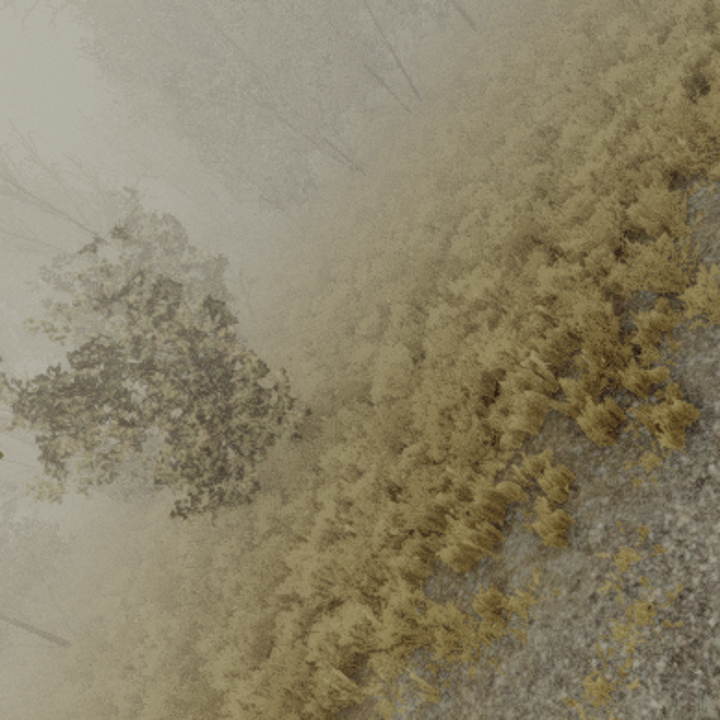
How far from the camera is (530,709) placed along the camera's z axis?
13.4 ft

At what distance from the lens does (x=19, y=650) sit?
18946mm

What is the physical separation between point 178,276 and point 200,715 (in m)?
11.6

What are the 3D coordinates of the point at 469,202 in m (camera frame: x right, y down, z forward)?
(2.14, -2.98, 11.38)

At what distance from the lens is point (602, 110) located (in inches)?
354

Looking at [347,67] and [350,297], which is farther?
[347,67]

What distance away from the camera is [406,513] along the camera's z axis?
6423mm

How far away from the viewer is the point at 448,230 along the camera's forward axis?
39.1 ft

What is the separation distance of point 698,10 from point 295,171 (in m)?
23.3

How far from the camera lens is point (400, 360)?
911 cm

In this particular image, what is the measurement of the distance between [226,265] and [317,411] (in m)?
9.91

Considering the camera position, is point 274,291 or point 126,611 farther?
point 274,291

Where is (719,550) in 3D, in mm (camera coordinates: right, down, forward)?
(2403, 1276, 3671)

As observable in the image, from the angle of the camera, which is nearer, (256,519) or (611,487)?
(611,487)

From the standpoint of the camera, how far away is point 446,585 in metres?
5.65

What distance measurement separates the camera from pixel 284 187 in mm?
24824

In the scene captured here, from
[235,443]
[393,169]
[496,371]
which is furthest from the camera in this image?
[393,169]

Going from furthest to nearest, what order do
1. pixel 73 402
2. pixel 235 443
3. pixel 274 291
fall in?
pixel 274 291, pixel 235 443, pixel 73 402

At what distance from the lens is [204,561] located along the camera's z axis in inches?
429

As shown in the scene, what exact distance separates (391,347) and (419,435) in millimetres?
2280

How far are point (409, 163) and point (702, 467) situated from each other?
14.3 meters

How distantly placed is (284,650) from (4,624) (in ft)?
67.1

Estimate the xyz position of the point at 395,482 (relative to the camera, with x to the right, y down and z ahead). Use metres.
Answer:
(0.48, 1.59, 7.56)
